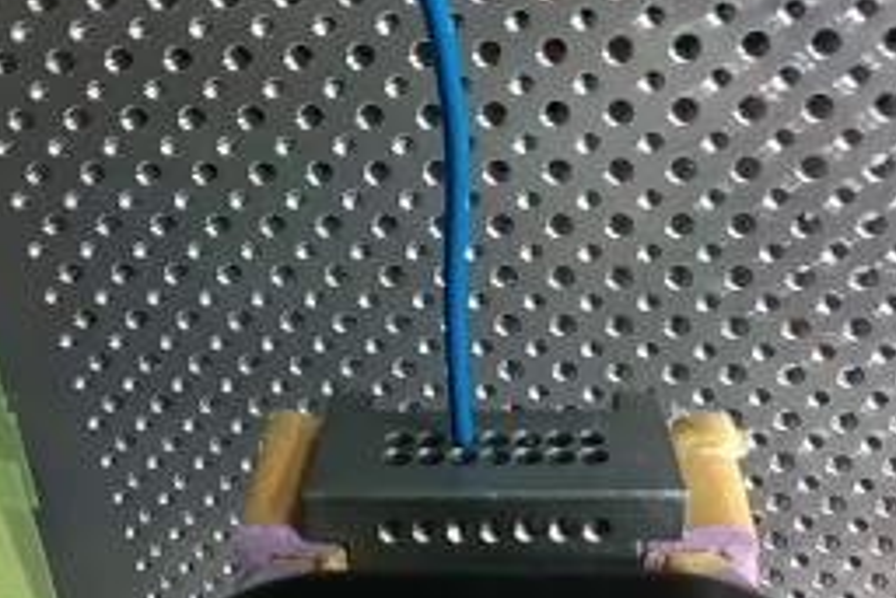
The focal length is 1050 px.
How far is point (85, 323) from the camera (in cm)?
40.5
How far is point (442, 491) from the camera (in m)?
0.11
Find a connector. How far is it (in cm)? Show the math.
Pixel: (495, 501)
Edge pixels: (302, 480), (680, 480)
Span in the image = 680 - 302 = 378 px
True span: about 4.0 cm
Depth = focal length * true span / span in the image = 1050 * 4.0 / 378 = 11.1 cm
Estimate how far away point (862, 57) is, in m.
0.31
